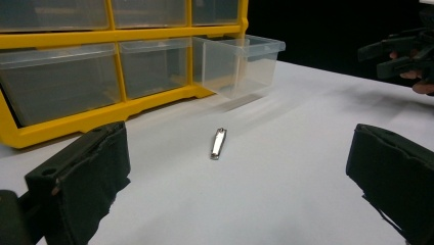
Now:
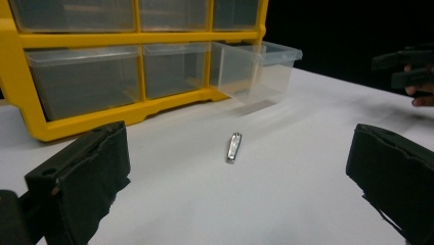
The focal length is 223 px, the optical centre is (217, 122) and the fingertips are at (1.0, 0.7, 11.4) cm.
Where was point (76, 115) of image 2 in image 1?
[52, 120]
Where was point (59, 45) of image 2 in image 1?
[26, 45]
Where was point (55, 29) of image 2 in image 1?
[21, 28]
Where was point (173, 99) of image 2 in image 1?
[156, 98]
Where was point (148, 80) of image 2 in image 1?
[128, 79]
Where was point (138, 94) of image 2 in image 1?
[118, 94]
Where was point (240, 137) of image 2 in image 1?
[224, 133]
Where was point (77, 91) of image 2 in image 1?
[51, 94]
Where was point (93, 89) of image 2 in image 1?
[69, 91]
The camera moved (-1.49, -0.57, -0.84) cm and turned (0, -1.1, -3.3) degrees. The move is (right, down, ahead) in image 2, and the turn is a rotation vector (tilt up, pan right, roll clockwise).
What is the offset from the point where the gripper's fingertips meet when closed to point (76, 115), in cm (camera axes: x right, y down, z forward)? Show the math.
Same point in image 1: (52, 120)
Lens distortion: small
Corrected for the turn = (52, 120) rotated by (0, 1.1, 3.3) degrees = (59, 111)
Parallax in x = 59 - 76 = -17 px
Pixels from centre = 59 - 217 = -158 px
Depth = (focal length * move right - pixels from centre * move ahead) / parallax = (223 * (-1.49) - (-158) * (-0.84)) / (-17) = (-332.27 - 132.72) / (-17) = -464.99 / (-17) = 27.4 cm
Right of the camera ≈ -17.5 cm
Down from the camera ≈ -0.9 cm
From the fingertips = (right, down, depth) - fingertips = (-17.5, -0.9, 27.4) - (1.0, 0.7, 11.4) = (-18.5, -1.6, 16.0) cm
If I closed now, would that point be between the fingertips? no
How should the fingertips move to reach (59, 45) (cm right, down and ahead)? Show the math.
Same point in image 1: (26, 45)
Lens distortion: small
Corrected for the turn = (26, 45) rotated by (0, 1.1, 3.3) degrees = (38, 36)
Parallax in x = 38 - 59 = -21 px
Pixels from centre = 38 - 217 = -179 px
Depth = (focal length * move right - pixels from centre * move ahead) / parallax = (223 * (-1.49) - (-179) * (-0.84)) / (-21) = (-332.27 - 150.36) / (-21) = -482.63 / (-21) = 23.0 cm
Right of the camera ≈ -16.4 cm
Down from the camera ≈ -8.1 cm
From the fingertips = (right, down, depth) - fingertips = (-16.4, -8.1, 23.0) - (1.0, 0.7, 11.4) = (-17.4, -8.8, 11.6) cm
If I closed now, would that point be between the fingertips? no
